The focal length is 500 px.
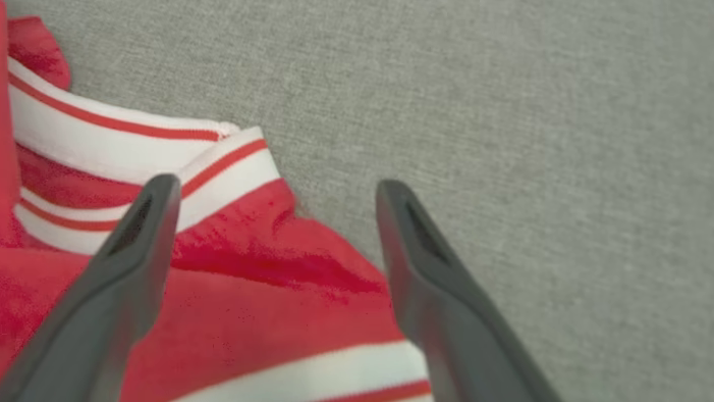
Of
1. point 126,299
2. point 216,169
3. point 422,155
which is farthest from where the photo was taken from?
point 422,155

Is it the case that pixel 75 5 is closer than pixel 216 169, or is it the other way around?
pixel 216 169

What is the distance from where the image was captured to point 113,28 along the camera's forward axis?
6.46 inches

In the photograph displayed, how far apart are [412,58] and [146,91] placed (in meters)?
0.090

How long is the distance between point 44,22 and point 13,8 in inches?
0.63

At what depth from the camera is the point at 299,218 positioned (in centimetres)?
13.4

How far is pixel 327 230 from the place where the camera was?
0.435 feet

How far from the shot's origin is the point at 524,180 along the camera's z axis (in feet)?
0.512

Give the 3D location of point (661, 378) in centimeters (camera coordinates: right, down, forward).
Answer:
(7.7, 4.5, 13.9)

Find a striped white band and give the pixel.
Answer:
(110,144)

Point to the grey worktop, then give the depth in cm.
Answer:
[600,108], 16.9 cm

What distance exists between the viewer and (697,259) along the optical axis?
0.500ft

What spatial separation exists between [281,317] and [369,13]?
11.3 cm

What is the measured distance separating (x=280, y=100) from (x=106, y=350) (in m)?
0.106

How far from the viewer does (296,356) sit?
4.66 inches

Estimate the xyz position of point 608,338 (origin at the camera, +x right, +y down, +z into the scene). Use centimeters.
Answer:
(6.5, 3.5, 14.1)

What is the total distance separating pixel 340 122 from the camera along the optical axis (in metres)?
0.157

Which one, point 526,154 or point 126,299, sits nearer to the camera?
point 126,299

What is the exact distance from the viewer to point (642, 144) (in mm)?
165
